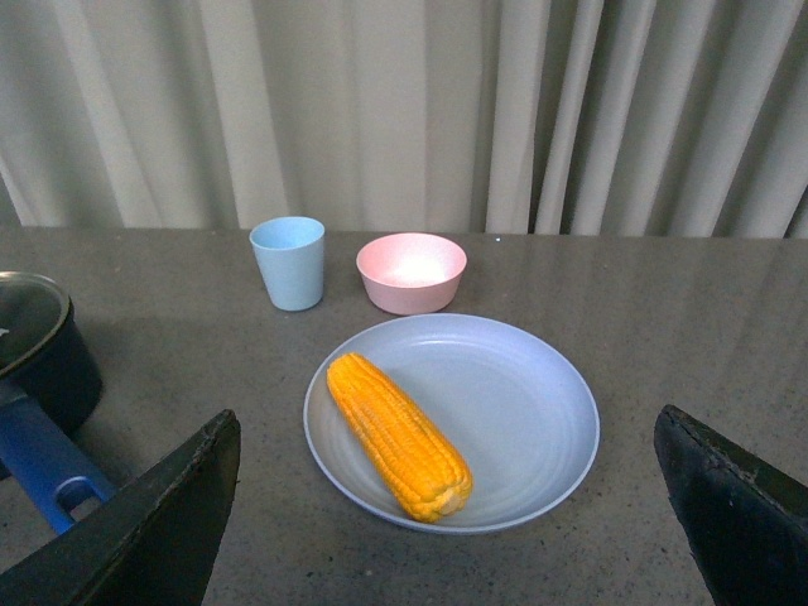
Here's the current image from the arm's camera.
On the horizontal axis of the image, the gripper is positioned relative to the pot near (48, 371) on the right.
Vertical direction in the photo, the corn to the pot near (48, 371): up.
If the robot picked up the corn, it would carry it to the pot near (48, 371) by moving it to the left in the frame.
